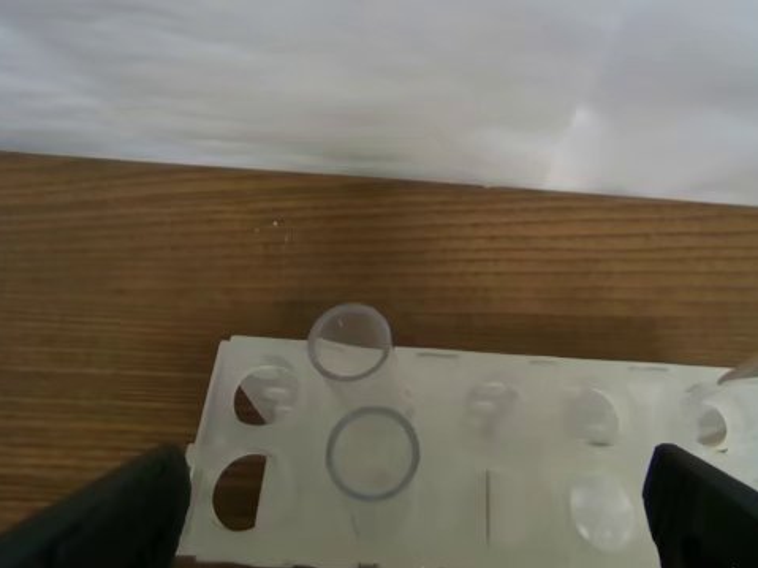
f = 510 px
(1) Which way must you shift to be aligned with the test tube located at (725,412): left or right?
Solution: right
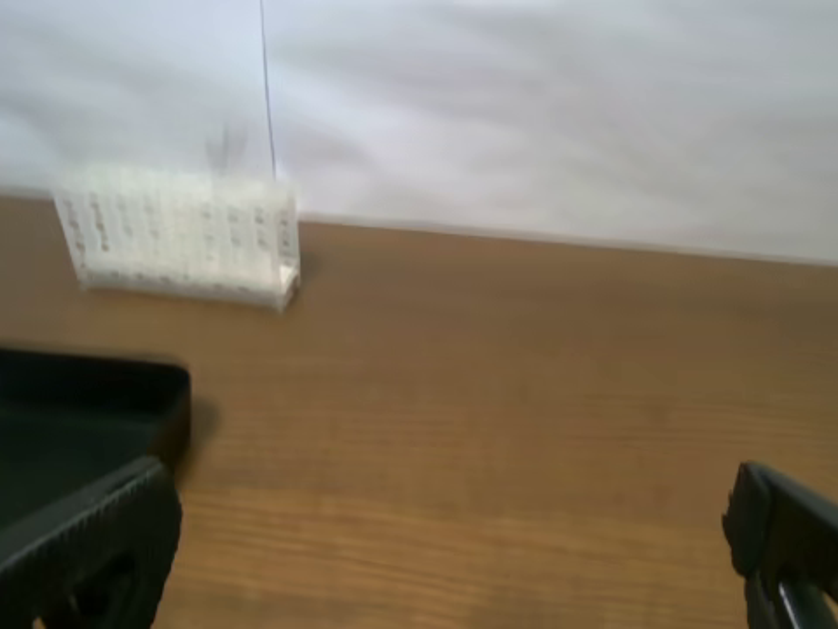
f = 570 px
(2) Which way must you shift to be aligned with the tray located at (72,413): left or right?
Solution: left
